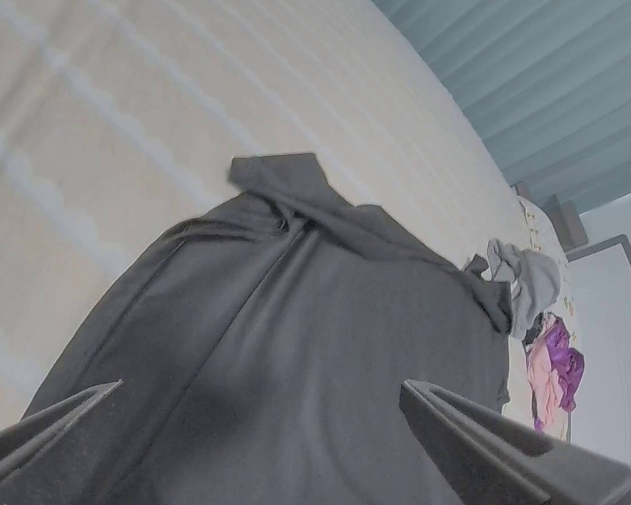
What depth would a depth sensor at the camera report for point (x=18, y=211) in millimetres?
110 millimeters.

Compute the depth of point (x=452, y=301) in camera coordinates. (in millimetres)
402 millimeters.

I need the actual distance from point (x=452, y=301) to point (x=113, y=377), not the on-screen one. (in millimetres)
404 millimeters.

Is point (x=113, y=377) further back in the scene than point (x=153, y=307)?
No.

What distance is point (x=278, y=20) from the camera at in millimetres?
359 millimeters.

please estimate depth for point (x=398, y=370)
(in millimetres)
276 millimeters.

